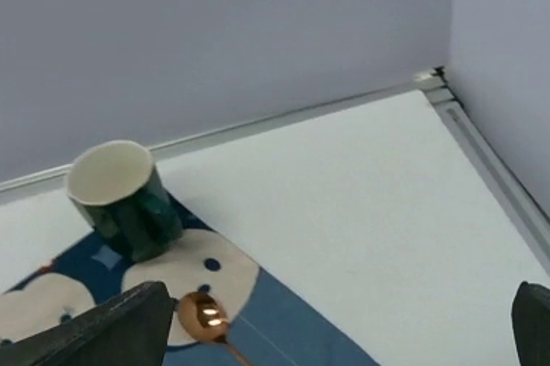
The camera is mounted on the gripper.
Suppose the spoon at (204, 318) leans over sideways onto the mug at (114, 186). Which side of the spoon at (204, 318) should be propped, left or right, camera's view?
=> left
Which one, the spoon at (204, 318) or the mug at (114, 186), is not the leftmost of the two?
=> the spoon
